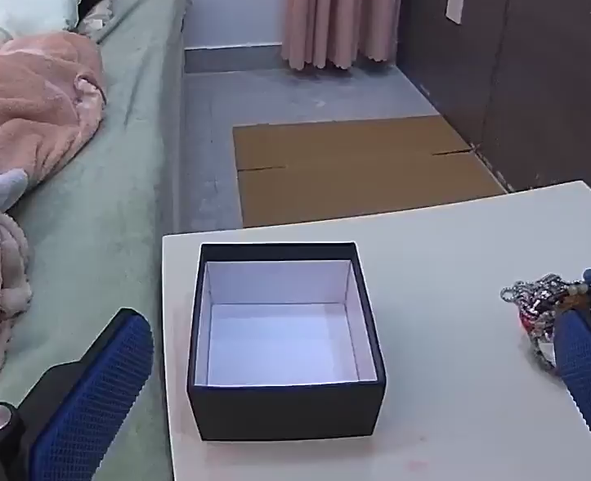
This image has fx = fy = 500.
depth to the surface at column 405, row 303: 0.38m
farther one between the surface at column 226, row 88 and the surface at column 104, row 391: the surface at column 226, row 88
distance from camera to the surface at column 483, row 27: 1.25m
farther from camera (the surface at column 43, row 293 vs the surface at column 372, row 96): the surface at column 372, row 96
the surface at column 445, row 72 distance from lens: 1.50m
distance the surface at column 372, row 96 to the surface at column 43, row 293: 1.51m
